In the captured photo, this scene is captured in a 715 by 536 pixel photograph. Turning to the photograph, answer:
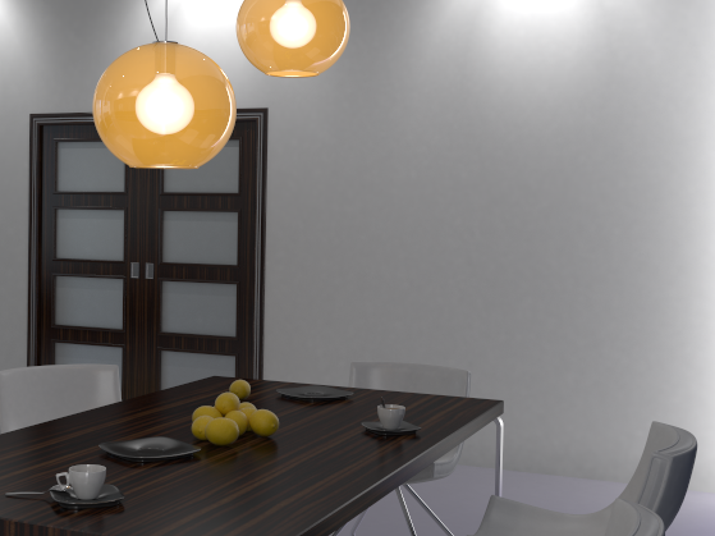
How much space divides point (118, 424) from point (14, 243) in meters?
4.58

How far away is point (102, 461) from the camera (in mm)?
2828

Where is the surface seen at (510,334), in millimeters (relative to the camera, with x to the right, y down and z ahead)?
(851, 371, 6457)

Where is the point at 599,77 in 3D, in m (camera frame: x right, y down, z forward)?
(1.29, -1.03, 6.25)

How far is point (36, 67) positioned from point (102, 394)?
12.3ft

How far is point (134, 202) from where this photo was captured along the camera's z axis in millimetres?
7260

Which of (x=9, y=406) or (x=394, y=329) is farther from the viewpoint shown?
(x=394, y=329)

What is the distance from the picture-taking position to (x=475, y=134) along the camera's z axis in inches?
255

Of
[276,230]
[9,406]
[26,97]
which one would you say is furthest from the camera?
[26,97]

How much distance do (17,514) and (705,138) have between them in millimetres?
4685

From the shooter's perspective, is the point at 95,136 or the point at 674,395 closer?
the point at 674,395

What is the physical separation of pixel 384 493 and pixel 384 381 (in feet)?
6.57

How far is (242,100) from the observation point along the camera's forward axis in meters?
6.95

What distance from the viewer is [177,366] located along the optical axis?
7217 millimetres

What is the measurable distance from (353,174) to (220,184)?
0.90m

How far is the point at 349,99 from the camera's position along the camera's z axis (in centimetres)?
672

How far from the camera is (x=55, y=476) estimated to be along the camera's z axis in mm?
2648

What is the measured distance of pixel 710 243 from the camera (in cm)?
609

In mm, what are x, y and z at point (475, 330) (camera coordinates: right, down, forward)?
(660, 354, 6523)

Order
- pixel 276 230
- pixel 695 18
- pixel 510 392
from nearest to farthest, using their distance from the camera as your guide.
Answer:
1. pixel 695 18
2. pixel 510 392
3. pixel 276 230

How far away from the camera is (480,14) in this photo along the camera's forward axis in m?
6.45

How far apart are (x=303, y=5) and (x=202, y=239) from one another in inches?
152

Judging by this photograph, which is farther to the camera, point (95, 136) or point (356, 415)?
point (95, 136)
